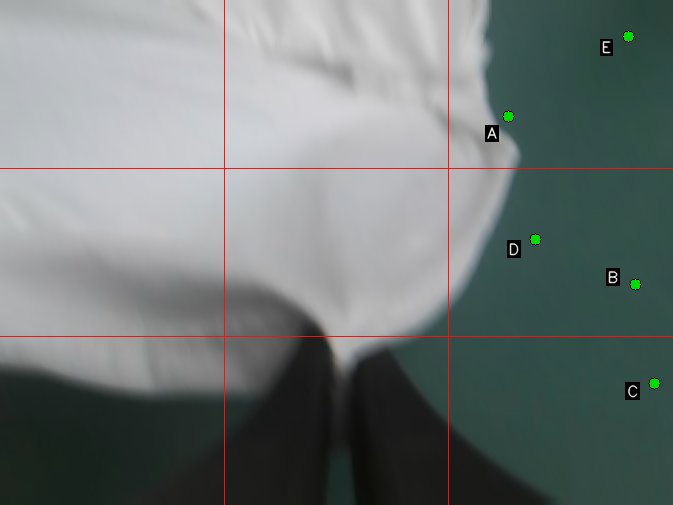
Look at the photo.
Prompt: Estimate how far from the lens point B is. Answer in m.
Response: approx. 0.415 metres

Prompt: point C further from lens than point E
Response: no

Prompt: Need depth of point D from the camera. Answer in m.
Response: approx. 0.425 metres

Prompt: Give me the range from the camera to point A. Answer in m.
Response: approx. 0.453 metres

